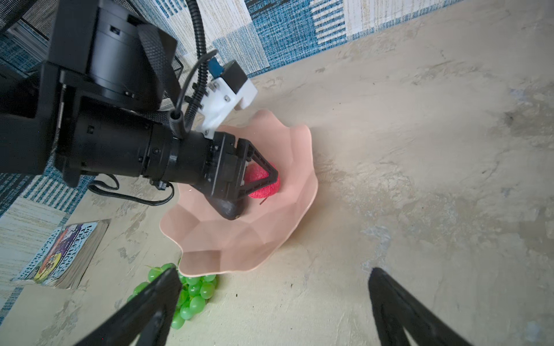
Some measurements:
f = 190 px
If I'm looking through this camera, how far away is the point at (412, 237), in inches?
8.6 inches
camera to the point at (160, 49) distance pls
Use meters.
0.146 meters
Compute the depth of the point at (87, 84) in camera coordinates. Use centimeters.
13.6 centimeters
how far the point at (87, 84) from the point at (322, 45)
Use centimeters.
51.5 centimeters
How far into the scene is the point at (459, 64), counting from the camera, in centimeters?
30.8 centimeters
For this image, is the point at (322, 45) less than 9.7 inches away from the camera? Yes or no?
No
